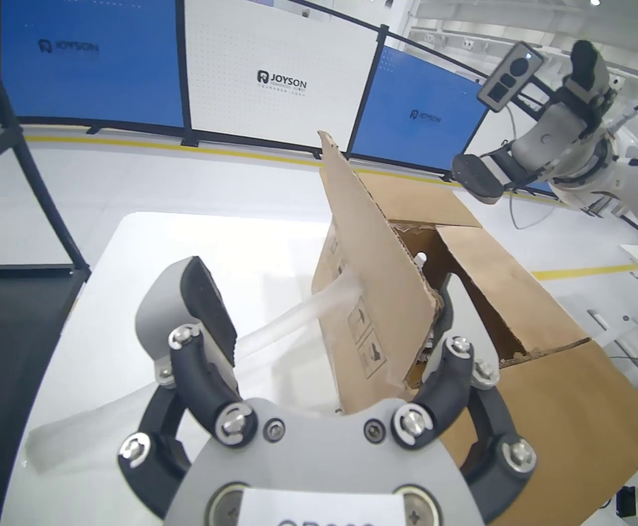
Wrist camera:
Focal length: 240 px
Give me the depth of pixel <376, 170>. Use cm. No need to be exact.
256
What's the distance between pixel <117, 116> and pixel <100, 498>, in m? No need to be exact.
2.70
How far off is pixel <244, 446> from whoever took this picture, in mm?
57
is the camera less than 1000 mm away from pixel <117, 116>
No
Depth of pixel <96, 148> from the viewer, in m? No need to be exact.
1.74
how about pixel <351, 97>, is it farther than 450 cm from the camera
No
